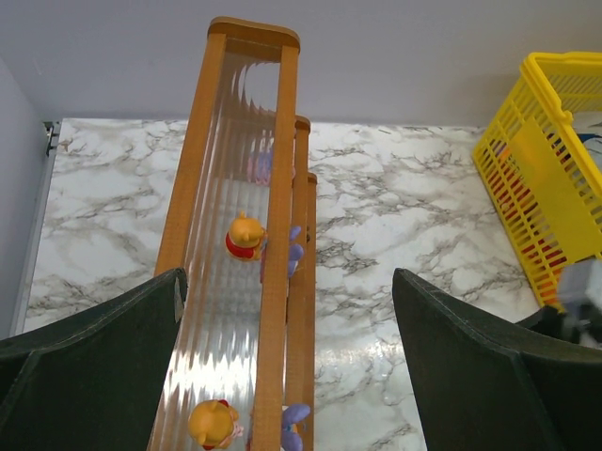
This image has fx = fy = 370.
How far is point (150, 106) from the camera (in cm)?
69.4
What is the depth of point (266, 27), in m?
0.421
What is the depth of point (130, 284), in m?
0.562
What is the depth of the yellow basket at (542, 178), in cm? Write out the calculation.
Actual size ≈ 43.9 cm
Opposite edges: (537, 54), (537, 299)
Apparent size = 299 − 54 = 245 px
Depth = focal length × actual size / apparent size = 370 × 43.9 / 245 = 66.3 cm
